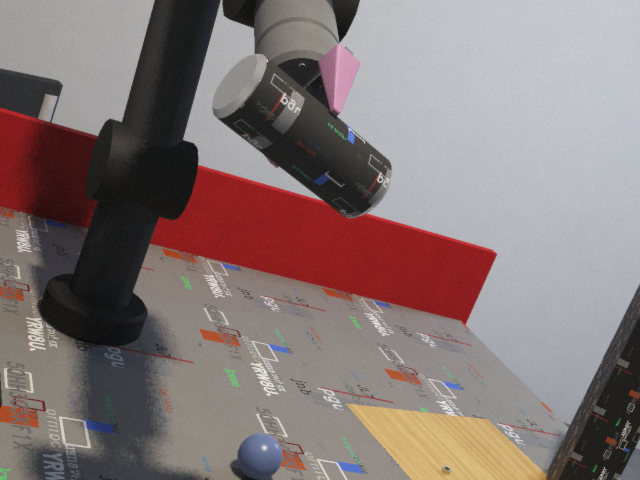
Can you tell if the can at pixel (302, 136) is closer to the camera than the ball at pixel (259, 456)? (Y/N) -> Y
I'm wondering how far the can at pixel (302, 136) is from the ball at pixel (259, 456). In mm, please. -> 370
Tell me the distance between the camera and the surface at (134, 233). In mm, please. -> 1073
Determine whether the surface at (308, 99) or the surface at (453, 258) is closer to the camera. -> surface at (308, 99)
